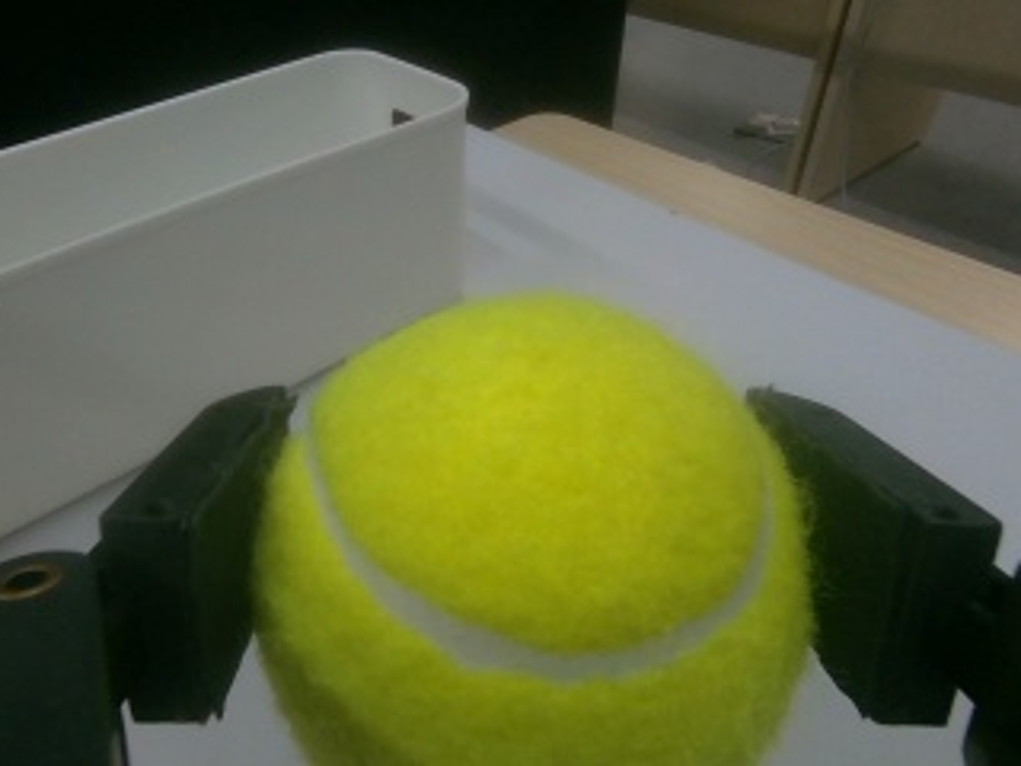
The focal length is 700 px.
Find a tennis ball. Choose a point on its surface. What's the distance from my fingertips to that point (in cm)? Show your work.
Where the fingertips would meet: pixel (506, 423), depth ≈ 11.2 cm
Tennis ball: pixel (534, 595), depth ≈ 5.4 cm
Forward = object depth - fingertip depth = 5.4 - 11.2 = -5.8 cm
Right of the fingertips ≈ -0.2 cm
Down from the fingertips ≈ 1.0 cm
Straight-line distance = √(forward² + right² + down²) = √((-5.8)² + (-0.2)² + 1.0²) = 5.9 cm
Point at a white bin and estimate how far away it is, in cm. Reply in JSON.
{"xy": [145, 263], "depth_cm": 21.6}
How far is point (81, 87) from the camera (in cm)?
100.0
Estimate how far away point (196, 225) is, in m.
0.220
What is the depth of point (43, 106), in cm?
98.4
